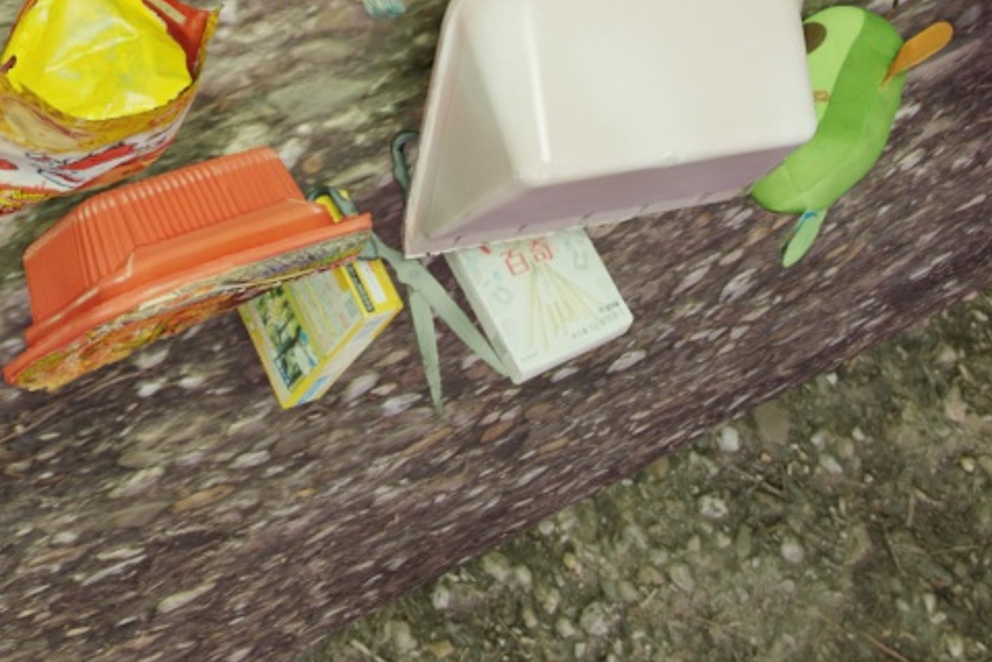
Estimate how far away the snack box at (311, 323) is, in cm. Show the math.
Opposite edges: (259, 359), (401, 295)
Actual span: about 10.1 cm
Apparent span = sqrt((401 - 259)^2 + (359 - 295)^2) = 156 px
Focal length: about 1900 px
Distance from the camera = focal length * actual span / apparent span = 1900 * 10.1 / 156 = 123.0 cm
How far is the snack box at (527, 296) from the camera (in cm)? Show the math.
Opposite edges: (490, 242), (557, 367)
Actual span: about 9.2 cm
Apparent span = sqrt((557 - 490)^2 + (367 - 242)^2) = 142 px
Distance from the camera = focal length * actual span / apparent span = 1900 * 9.2 / 142 = 123.1 cm
